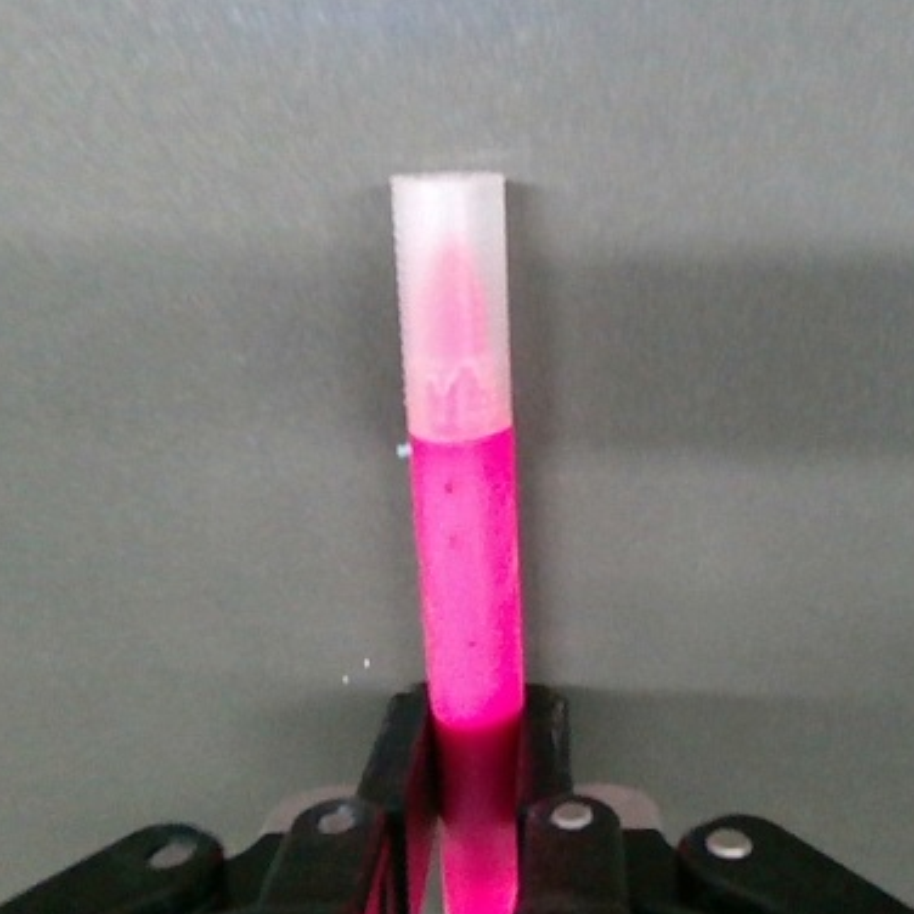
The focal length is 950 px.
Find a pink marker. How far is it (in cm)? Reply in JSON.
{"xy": [448, 217], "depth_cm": 11.7}
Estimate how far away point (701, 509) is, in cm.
14.7
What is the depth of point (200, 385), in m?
0.15
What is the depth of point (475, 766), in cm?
13.9
